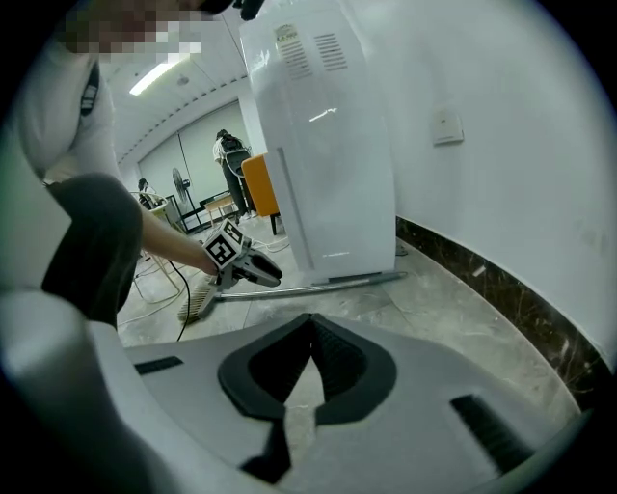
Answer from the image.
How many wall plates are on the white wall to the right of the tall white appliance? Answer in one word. One
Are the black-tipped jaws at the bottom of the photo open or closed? The jaws are slightly open, with their tips together or nearly so and a gap between them lower down.
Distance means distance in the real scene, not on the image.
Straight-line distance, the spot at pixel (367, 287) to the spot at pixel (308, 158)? ~36.8 centimeters
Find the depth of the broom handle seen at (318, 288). ~43.0 centimeters
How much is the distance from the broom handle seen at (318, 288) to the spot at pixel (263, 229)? ~98.4 centimeters
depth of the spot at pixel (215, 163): ~270.3 centimeters
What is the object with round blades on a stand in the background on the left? It is an electric fan.
